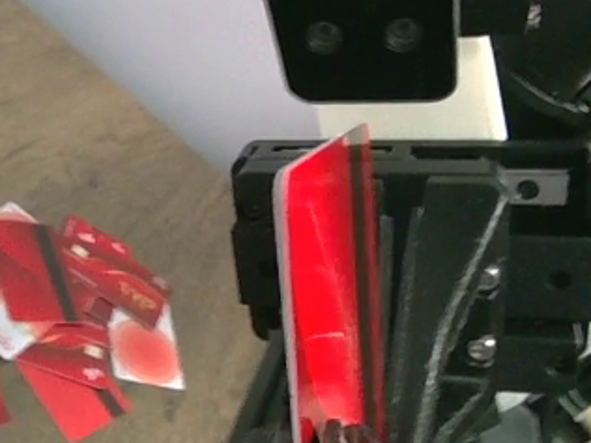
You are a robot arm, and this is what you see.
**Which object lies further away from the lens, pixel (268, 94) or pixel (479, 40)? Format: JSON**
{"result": "pixel (268, 94)"}

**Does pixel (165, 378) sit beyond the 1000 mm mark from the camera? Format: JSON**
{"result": false}

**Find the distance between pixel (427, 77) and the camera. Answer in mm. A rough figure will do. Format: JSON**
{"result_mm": 172}

